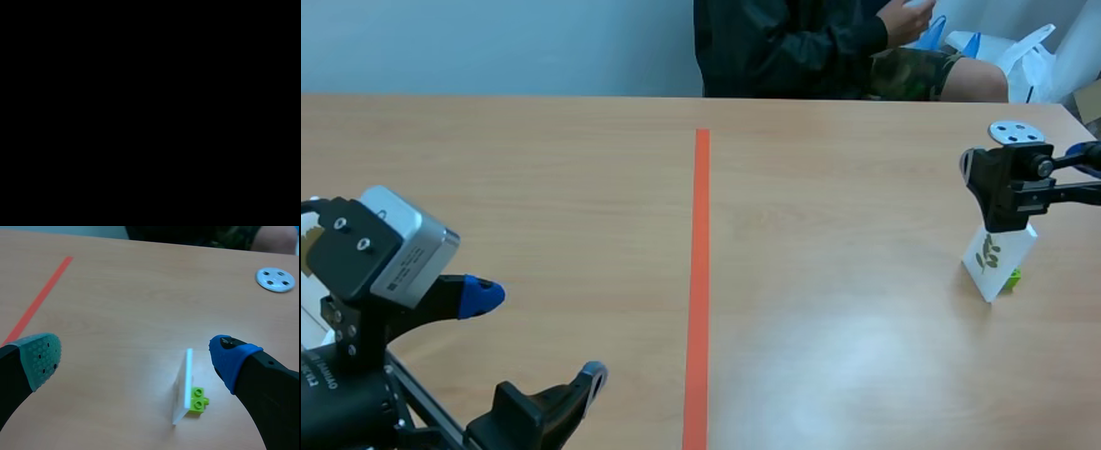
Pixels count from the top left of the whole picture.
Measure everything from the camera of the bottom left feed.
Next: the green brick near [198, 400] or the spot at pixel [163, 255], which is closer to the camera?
green brick near [198, 400]
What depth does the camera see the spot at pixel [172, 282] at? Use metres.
0.399
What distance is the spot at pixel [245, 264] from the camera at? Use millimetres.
428
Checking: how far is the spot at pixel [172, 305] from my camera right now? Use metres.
0.362
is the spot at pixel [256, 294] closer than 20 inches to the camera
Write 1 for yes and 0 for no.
1
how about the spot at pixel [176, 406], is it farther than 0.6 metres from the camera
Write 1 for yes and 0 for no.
0
